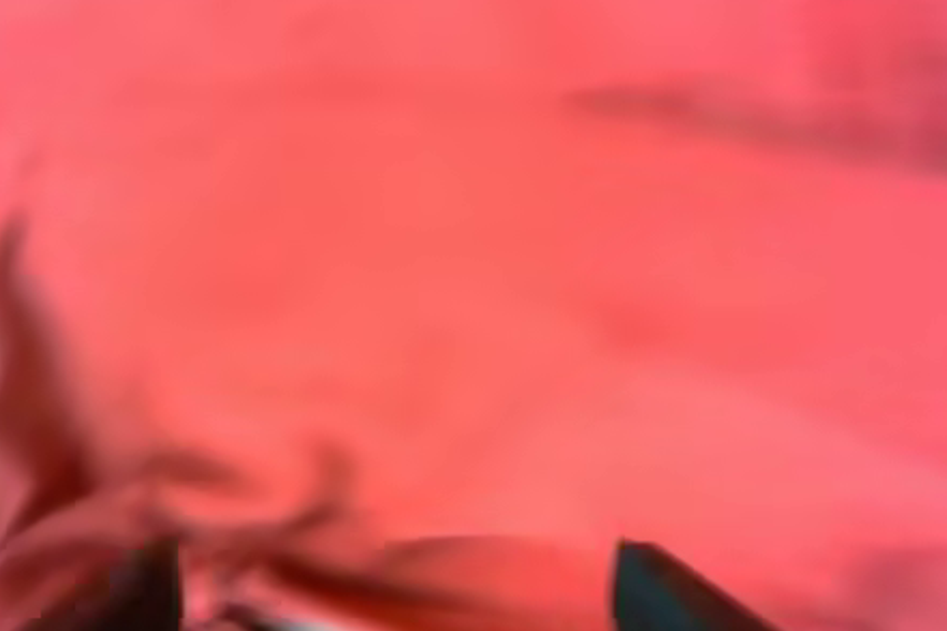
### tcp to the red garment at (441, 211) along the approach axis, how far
8.5 cm

